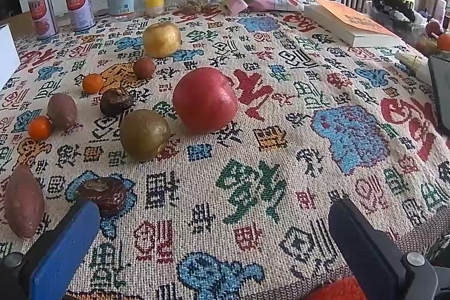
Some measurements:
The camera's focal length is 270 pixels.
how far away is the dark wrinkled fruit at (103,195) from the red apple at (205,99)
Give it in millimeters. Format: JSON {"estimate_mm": 126}
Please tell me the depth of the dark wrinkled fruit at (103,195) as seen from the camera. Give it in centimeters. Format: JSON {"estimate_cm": 20.2}
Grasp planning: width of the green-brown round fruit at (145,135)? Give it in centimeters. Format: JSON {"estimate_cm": 4.8}
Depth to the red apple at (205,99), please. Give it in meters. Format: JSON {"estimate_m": 0.255}
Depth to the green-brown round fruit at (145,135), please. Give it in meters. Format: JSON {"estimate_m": 0.239}
